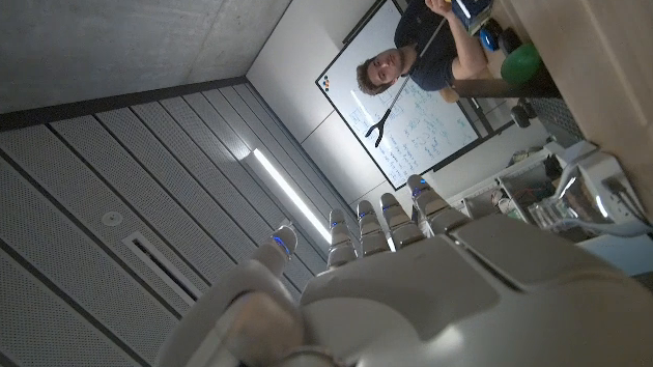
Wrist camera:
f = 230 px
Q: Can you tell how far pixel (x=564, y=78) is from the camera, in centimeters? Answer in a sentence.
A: The estimated depth of pixel (x=564, y=78) from the camera is 35.9 centimeters.
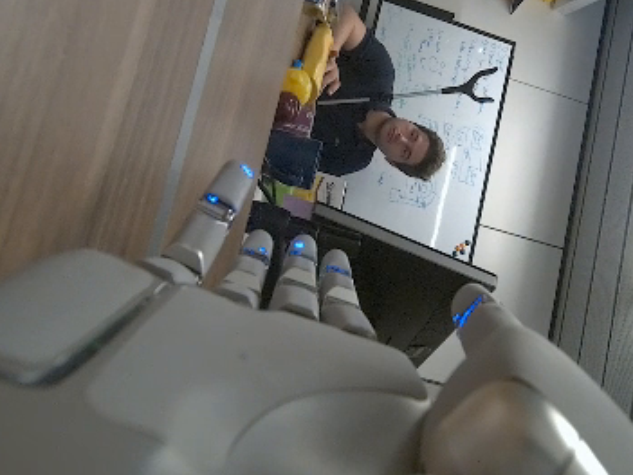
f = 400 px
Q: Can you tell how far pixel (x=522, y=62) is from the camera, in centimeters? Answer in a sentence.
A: The estimated depth of pixel (x=522, y=62) from the camera is 232.2 centimeters.
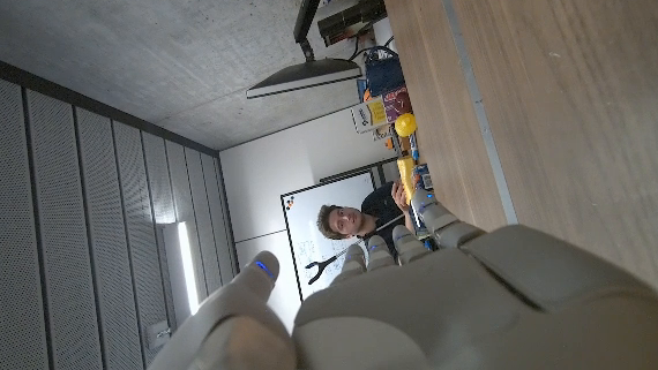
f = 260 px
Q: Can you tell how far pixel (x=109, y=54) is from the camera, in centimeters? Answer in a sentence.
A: The estimated depth of pixel (x=109, y=54) from the camera is 126.2 centimeters.
